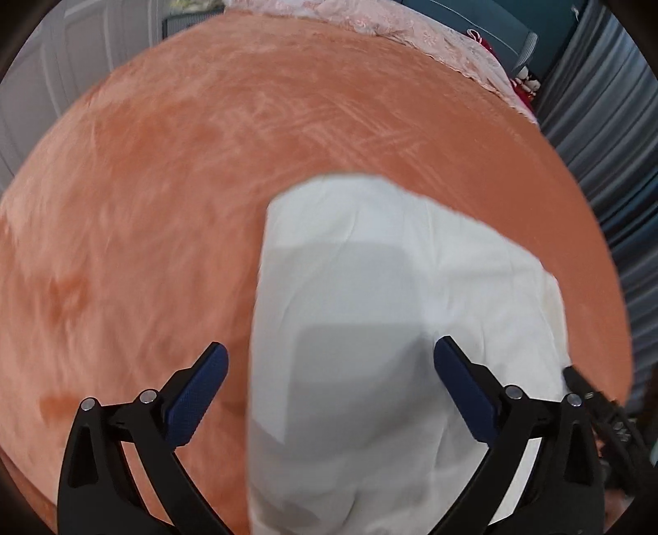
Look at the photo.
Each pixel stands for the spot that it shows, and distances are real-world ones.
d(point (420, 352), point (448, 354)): 2.6 centimetres.
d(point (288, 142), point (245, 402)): 26.5 centimetres.
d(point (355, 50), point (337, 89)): 36.5 centimetres.
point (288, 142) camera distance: 26.8 centimetres.
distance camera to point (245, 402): 14.5 centimetres.
